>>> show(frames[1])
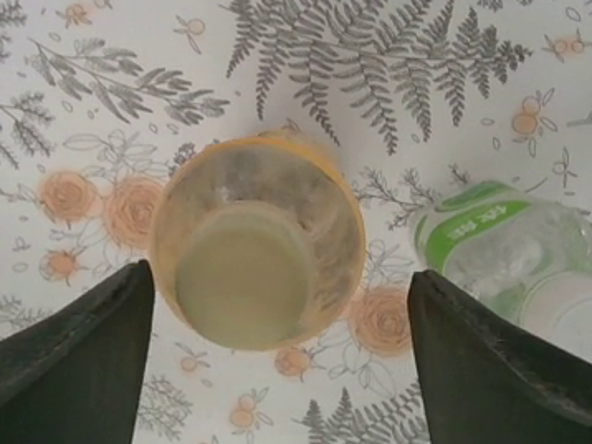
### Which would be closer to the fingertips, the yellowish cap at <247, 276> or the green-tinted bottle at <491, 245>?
The yellowish cap

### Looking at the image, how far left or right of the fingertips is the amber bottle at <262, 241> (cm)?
Left 0.5 cm

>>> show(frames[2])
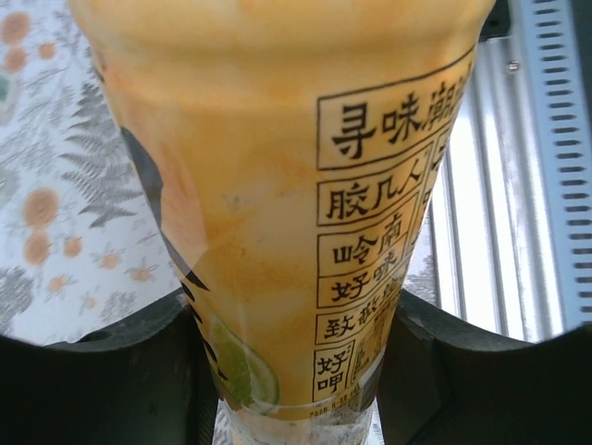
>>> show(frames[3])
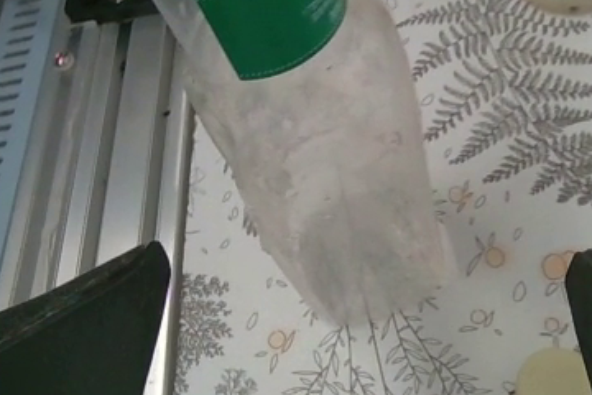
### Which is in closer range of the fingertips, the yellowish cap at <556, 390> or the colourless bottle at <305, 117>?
The colourless bottle

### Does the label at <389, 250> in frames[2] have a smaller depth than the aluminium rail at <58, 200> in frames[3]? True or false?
True

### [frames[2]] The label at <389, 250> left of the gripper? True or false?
False

